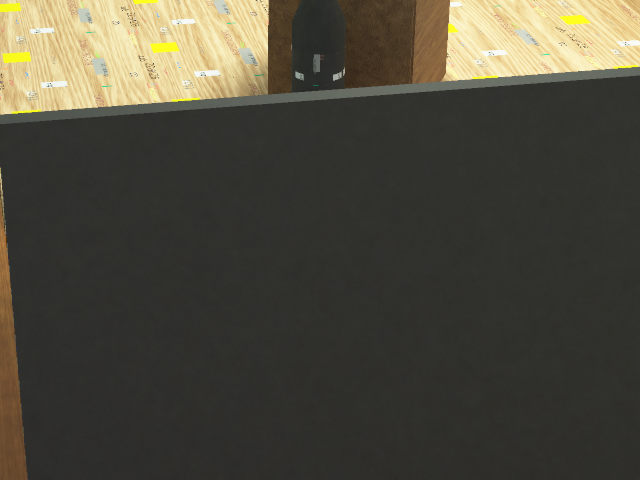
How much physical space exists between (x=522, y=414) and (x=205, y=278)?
0.372m

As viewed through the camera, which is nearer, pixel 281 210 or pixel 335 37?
pixel 281 210

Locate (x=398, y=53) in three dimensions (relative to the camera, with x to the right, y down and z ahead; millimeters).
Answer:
(113, -268, 2238)

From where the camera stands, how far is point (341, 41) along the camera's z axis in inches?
85.64

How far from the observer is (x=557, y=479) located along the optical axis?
160.8cm

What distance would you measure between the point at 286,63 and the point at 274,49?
2.7cm

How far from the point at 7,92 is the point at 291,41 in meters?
0.467

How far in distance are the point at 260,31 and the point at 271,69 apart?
0.376 m

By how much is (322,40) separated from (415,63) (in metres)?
0.170

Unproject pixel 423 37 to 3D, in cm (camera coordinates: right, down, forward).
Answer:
(15.2, -29.8, 228.8)

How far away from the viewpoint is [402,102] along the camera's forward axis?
136.2 cm

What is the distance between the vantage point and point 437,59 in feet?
7.951

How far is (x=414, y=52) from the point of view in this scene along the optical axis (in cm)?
223.9

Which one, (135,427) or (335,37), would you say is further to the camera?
(335,37)

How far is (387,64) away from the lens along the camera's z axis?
7.385ft

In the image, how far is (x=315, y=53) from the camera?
216.6 centimetres

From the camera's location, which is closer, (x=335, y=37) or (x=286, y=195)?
(x=286, y=195)

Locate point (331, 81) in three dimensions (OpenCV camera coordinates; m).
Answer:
(0.016, -0.223, 2.191)

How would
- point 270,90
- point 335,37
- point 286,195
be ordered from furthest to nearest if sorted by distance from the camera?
point 270,90 → point 335,37 → point 286,195

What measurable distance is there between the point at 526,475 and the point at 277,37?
91.3 cm

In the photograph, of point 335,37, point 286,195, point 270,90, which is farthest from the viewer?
point 270,90

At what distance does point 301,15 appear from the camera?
2158mm

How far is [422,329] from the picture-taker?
4.857ft
